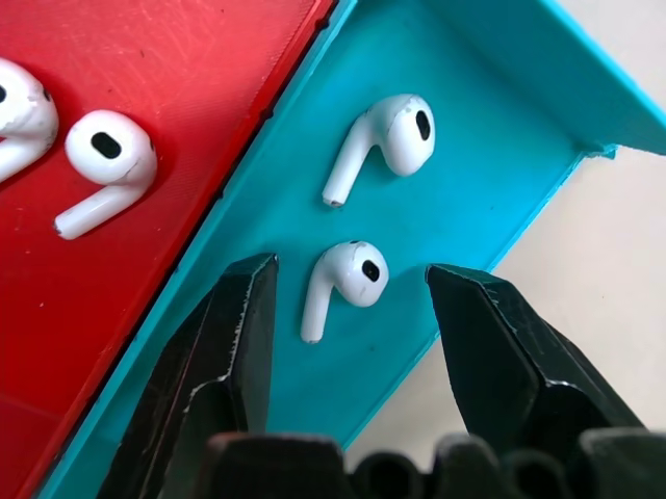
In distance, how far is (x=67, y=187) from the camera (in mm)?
89

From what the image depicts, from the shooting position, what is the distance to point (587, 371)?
0.06m

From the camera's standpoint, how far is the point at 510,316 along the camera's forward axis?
7.2 cm

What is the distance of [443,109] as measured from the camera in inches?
3.80

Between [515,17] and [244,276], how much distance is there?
70mm

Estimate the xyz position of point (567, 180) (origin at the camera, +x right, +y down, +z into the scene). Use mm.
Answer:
(63, -18, 108)

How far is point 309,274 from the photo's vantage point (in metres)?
0.10

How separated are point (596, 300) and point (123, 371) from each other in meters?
0.13

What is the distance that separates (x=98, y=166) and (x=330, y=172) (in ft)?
0.16

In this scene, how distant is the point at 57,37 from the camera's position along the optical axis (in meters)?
0.08

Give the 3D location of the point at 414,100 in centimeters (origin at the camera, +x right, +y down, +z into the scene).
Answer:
(1.8, -3.1, 8.7)

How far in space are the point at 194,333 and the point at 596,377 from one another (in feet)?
0.21

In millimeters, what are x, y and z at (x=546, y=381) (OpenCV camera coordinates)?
(32, 20, 61)

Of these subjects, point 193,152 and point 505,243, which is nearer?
point 193,152

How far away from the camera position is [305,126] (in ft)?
0.30

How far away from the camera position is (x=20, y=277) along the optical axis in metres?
0.09

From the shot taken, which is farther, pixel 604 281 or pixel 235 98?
pixel 604 281

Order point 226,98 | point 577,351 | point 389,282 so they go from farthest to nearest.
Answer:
point 389,282, point 226,98, point 577,351

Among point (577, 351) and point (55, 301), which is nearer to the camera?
point (577, 351)

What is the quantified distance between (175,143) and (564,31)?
0.08 meters

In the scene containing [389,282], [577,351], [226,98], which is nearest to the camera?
[577,351]

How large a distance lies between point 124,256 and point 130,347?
0.03m

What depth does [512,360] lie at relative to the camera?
2.61 inches
